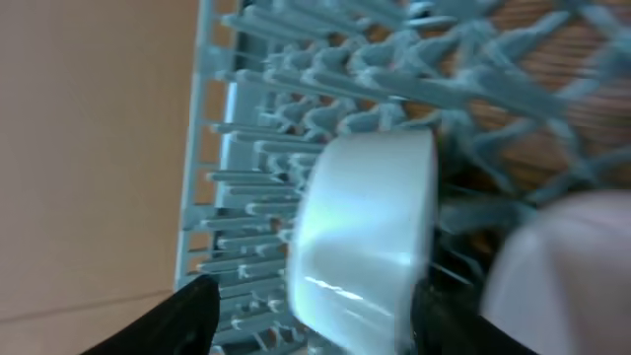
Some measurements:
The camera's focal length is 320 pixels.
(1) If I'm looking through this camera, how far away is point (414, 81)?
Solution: That's 0.173 m.
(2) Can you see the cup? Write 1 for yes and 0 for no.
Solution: 1
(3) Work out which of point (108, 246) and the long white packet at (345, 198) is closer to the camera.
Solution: There isn't a long white packet in this view.
